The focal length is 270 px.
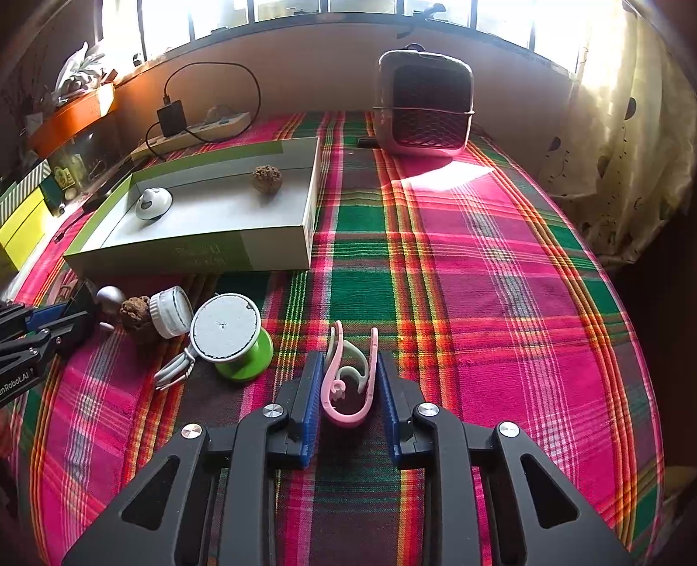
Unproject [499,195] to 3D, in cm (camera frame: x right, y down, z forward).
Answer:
(16.0, -9.3, 24.2)

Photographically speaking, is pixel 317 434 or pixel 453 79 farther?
pixel 453 79

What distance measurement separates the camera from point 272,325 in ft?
0.47

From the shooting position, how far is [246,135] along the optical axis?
0.37m

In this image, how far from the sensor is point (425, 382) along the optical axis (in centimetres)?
12.1

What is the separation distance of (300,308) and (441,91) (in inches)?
10.51

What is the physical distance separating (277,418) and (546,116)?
696mm

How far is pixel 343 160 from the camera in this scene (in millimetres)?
279

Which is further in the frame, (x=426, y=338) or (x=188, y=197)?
(x=188, y=197)

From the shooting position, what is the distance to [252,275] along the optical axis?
166mm

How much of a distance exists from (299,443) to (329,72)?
21.71 inches

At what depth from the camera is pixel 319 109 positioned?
1.484ft

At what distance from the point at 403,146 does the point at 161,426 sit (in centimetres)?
32.8

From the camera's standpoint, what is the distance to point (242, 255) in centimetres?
15.6

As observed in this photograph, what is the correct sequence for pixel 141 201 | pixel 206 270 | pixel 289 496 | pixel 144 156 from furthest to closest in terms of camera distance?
pixel 144 156
pixel 141 201
pixel 206 270
pixel 289 496

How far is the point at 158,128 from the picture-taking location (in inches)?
17.27

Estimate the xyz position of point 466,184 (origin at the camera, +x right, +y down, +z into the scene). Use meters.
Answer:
(0.124, -0.105, 0.253)

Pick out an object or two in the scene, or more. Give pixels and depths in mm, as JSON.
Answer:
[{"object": "pink clip", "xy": [346, 419], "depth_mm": 98}, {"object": "cloth", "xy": [480, 283], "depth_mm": 162}, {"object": "green spool", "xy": [230, 344], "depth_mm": 101}, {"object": "small heater", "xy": [425, 108], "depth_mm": 238}]
